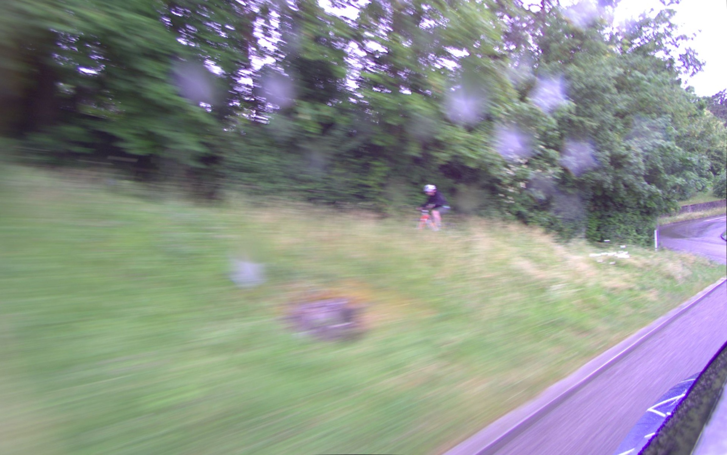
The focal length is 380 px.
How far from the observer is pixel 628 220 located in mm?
17822

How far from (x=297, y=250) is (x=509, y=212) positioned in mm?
11178

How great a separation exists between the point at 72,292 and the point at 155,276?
0.89m

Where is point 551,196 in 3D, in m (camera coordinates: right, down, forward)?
(8.09, -1.06, 15.72)

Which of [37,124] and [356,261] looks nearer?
[356,261]

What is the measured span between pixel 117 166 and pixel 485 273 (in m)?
12.5

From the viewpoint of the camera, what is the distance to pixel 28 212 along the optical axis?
4.58 meters

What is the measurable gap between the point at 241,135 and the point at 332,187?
9.45 feet

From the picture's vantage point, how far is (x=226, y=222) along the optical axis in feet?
19.8

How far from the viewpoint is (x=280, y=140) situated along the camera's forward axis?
10.2 metres

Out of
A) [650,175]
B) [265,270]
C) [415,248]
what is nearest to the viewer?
[265,270]

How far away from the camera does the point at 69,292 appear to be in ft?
11.7

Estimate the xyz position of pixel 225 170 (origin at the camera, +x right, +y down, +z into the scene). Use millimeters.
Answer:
(-3441, -1309, 9733)

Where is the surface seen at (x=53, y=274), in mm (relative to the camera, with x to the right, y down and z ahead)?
(-2973, 483, 3656)

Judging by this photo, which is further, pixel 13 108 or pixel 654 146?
pixel 654 146

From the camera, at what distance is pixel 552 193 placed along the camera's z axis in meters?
15.6

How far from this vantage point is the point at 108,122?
28.5 feet

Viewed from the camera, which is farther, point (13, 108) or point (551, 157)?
point (551, 157)

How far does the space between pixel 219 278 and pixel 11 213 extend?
8.26 feet

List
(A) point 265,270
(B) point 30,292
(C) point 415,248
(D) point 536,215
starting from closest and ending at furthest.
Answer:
(B) point 30,292, (A) point 265,270, (C) point 415,248, (D) point 536,215

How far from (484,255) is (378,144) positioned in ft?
17.2

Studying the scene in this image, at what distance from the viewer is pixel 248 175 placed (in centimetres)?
968

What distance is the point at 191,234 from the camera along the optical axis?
5.28 m
